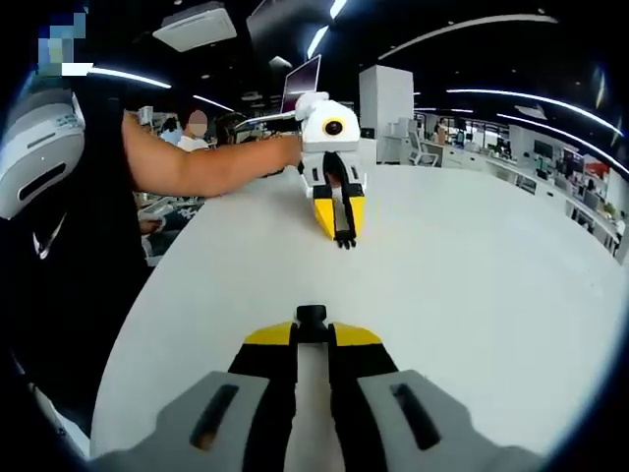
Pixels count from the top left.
Q1. how far is the point at (439, 144) from the point at (272, 315) in real life
I need it in metres. Return JSON.
A1. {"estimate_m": 3.95}

Q2. camera to the point at (392, 160) distance pls
I need it in metres. Return JSON.
A2. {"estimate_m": 4.44}

Q3. Tell which is farther away: the point at (445, 360) or the point at (272, 315). Return JSON.
A3. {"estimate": "point at (272, 315)"}

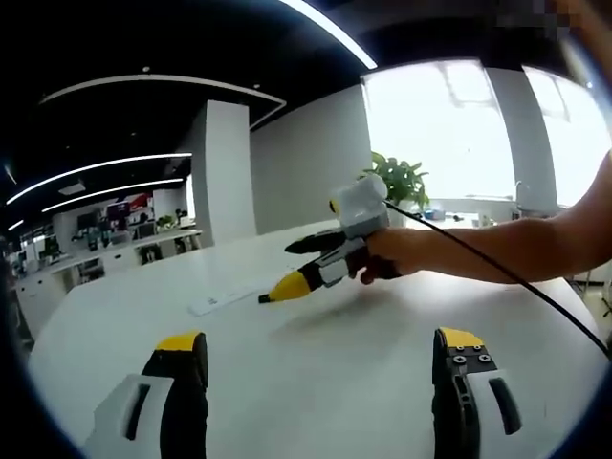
Q4. how far is the point at (273, 410) from the point at (462, 142) in real life
I need it in metres. Return JSON.
A4. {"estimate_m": 2.56}

Q5. camera to the point at (465, 317) distance pls
I need it in metres. Return JSON.
A5. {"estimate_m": 0.19}

Q6. Tell which is farther away: the point at (462, 142) or the point at (273, 410). Return JSON.
A6. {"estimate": "point at (462, 142)"}

